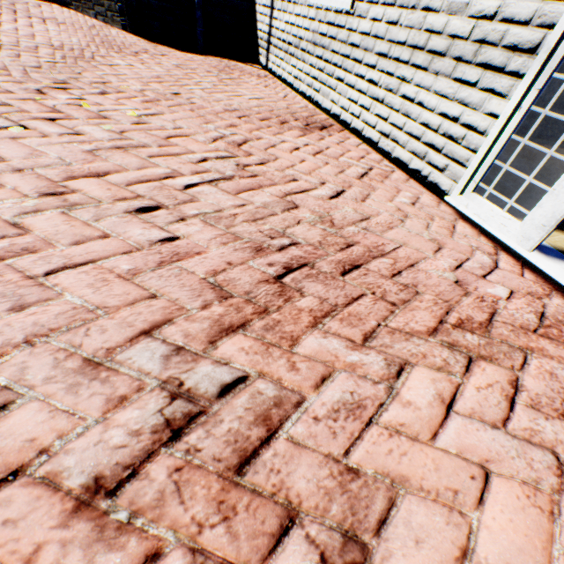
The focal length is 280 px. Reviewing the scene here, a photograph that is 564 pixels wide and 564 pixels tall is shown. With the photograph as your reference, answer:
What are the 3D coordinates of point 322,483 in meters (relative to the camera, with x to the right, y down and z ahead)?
(0.12, 0.60, 0.84)

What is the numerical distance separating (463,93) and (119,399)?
2.87 m

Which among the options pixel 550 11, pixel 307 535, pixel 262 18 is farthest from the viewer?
pixel 262 18

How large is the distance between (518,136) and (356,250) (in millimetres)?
4815

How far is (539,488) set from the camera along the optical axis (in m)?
0.95

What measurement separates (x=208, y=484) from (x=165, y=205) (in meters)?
1.45

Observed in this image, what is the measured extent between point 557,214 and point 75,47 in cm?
561

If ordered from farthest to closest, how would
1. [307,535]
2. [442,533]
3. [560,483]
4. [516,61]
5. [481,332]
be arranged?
1. [516,61]
2. [481,332]
3. [560,483]
4. [442,533]
5. [307,535]

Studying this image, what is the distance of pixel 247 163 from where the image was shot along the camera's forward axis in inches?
90.7

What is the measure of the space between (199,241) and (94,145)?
1.31 metres

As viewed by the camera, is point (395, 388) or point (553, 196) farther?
point (553, 196)

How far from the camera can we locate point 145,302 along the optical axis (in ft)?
3.88

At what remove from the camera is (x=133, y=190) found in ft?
5.71

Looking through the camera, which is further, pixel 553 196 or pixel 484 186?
pixel 484 186

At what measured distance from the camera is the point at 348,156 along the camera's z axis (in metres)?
2.88

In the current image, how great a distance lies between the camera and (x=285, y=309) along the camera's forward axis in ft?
4.25

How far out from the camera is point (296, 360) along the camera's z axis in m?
1.12

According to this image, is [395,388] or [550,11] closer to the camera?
[395,388]

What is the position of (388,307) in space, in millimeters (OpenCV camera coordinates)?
(538, 127, 1430)

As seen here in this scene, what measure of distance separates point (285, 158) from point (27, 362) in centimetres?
229

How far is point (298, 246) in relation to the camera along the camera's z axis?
1.65 m

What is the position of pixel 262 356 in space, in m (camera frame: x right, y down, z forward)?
(-0.08, 0.29, 1.11)

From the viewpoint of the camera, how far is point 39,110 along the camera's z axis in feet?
7.51
